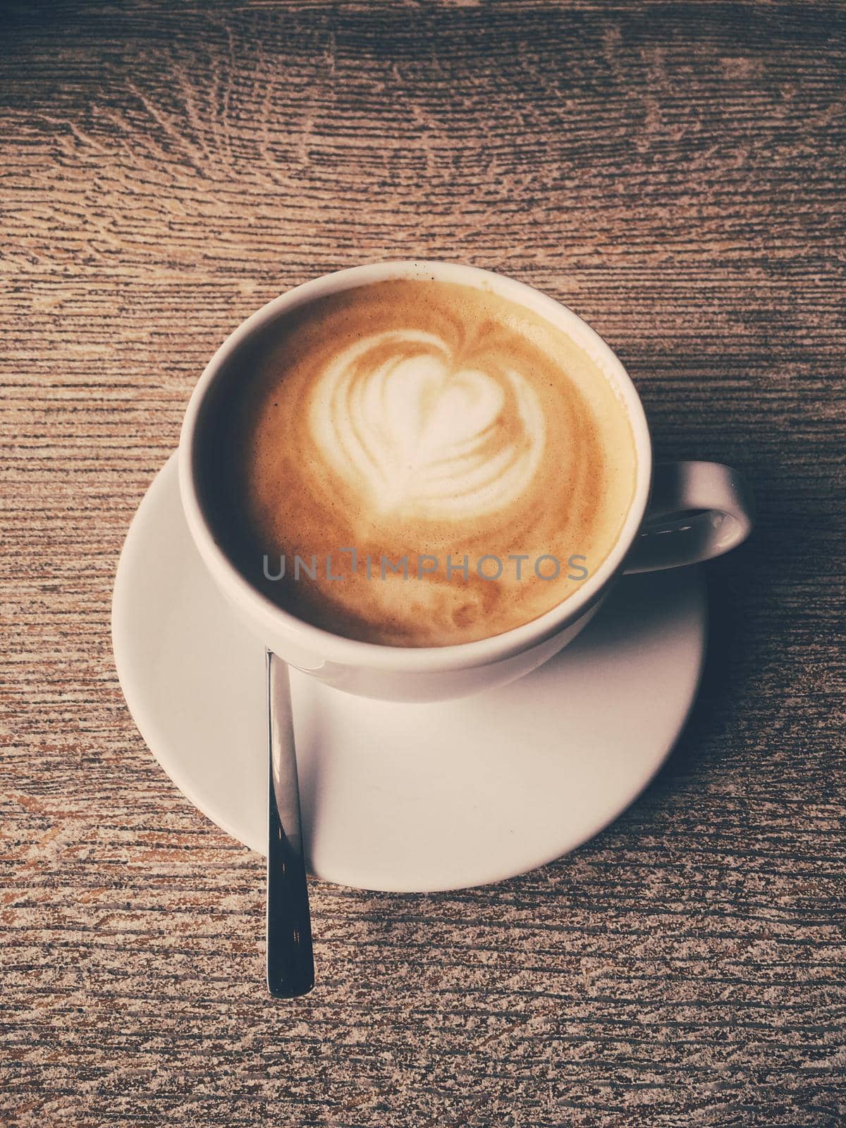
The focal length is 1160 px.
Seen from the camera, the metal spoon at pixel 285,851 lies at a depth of 10.3 in.
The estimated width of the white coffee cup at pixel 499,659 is 3.8 in.
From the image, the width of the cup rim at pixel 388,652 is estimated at 4.1 in.
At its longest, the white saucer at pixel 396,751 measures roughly 5.2 in.
